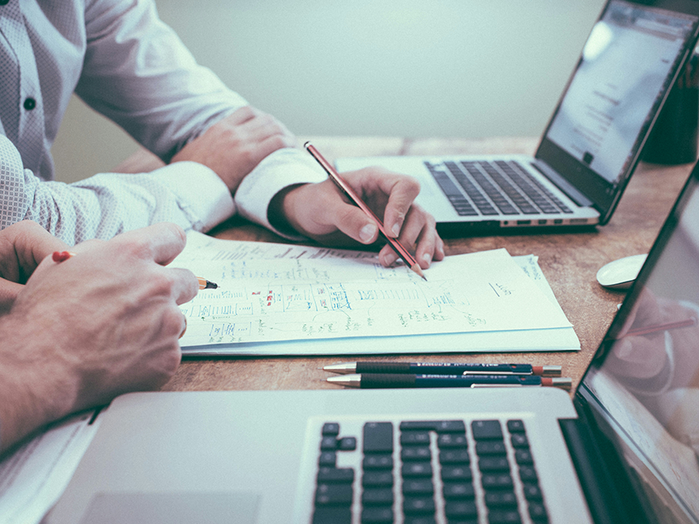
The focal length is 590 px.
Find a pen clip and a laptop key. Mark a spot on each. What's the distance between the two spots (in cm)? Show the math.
Pen clip: pixel (503, 385), depth ≈ 33.3 cm
Laptop key: pixel (434, 425), depth ≈ 28.0 cm
Gap across the image ≈ 4.1 cm
Depth gap = 33.3 - 28.0 = 5.3 cm
Straight-line distance = √(gap across the image² + depth gap²) = √(4.1² + 5.3²) = 6.7 cm
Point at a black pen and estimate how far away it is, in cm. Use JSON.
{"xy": [445, 381], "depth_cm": 33.4}
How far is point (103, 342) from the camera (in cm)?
31.6
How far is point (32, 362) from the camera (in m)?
0.299
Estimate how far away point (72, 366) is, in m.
0.304
